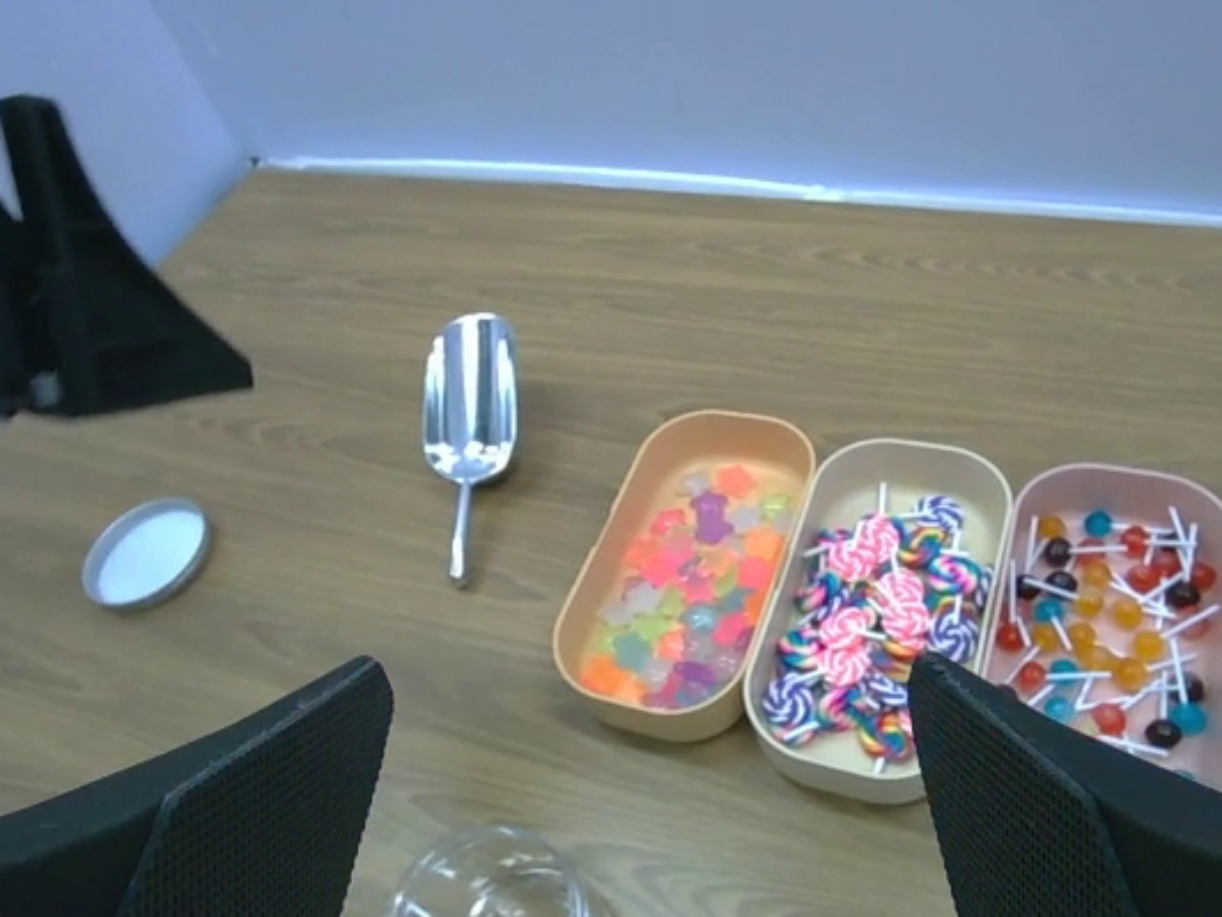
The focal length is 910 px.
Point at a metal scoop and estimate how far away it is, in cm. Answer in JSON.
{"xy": [472, 412], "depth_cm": 56.0}
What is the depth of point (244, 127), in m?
0.916
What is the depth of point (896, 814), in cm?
41.4
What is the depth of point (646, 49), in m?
0.679
